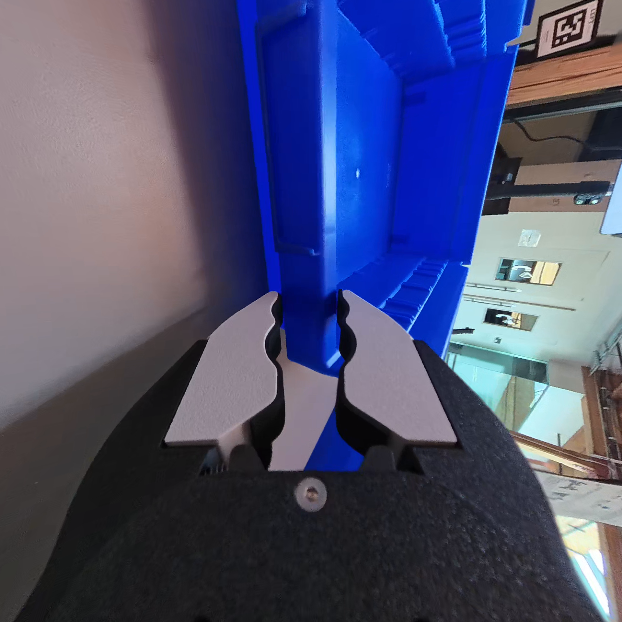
Input: Which sits further from the lens, the surface at [508, 2] or the surface at [22, 185]?
(1) the surface at [508, 2]
(2) the surface at [22, 185]
Output: 1
Input: For this image, determine the depth of the surface at [150, 432].
(1) 1.9 cm
(2) 6.4 cm
(3) 1.0 cm
(4) 3.5 cm
Output: 2
Input: Report the depth value at the surface at [615, 129].
(1) 278.7 cm
(2) 890.8 cm
(3) 155.9 cm
(4) 498.3 cm
Output: 1
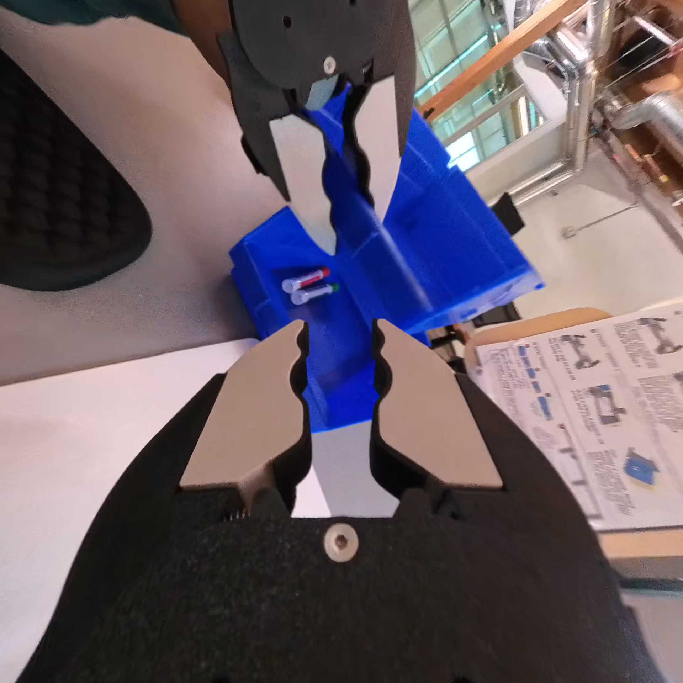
Input: Which sits further from the lens, the surface at [503, 224] or the surface at [393, 347]?
(1) the surface at [393, 347]
(2) the surface at [503, 224]
Output: 2
Input: For this image, determine the depth of the surface at [600, 82].
(1) 195.6 cm
(2) 341.6 cm
(3) 112.0 cm
Output: 2
Input: Report the depth value at the surface at [46, 598].
(1) 27.8 cm
(2) 54.9 cm
(3) 14.1 cm
(4) 7.1 cm
Output: 3
